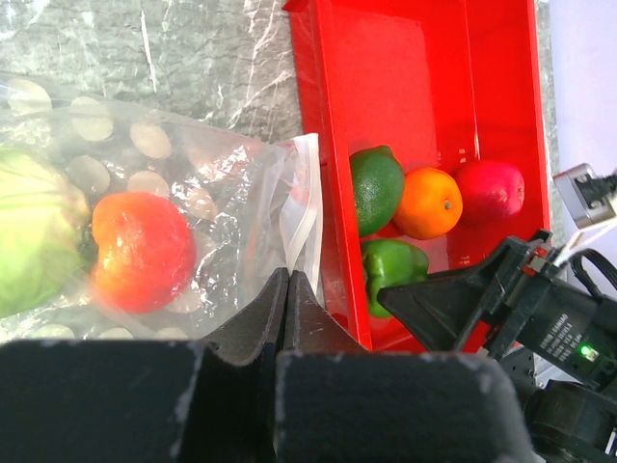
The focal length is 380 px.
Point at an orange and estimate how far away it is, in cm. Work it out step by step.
Pixel: (429, 211)
Edge pixels: (421, 238), (440, 170)
Size in the image = √((440 − 421)² + (238 − 170)²) = 71 px
Real size ≈ 7.1 cm
Depth = focal length × real size ÷ size in the image = 380 × 7.1 ÷ 71 = 38.0 cm
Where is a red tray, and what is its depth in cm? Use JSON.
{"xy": [431, 79], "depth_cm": 44.0}
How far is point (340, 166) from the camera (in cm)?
29.2
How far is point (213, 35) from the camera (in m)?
0.318
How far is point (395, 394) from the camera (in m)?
0.031
